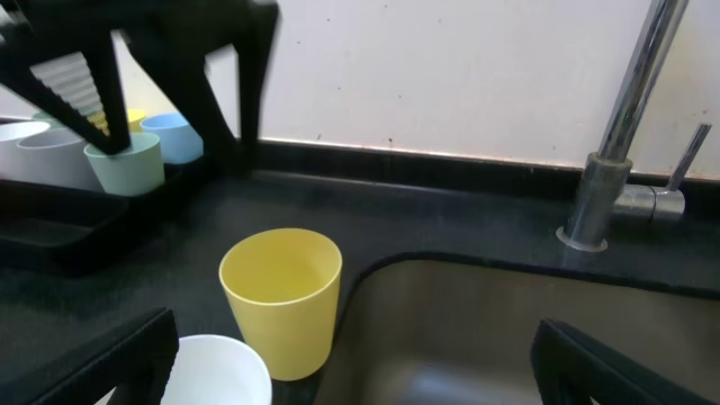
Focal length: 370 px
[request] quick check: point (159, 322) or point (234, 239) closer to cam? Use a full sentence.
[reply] Comparing how far point (159, 322) and point (234, 239) are from the camera, the nearer is point (159, 322).
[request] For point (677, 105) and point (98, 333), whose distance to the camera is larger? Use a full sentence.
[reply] Checking point (677, 105) against point (98, 333), the farther from the camera turns out to be point (677, 105).
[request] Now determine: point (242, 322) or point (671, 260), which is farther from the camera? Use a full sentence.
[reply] Between point (242, 322) and point (671, 260), the greater distance from the camera belongs to point (671, 260).
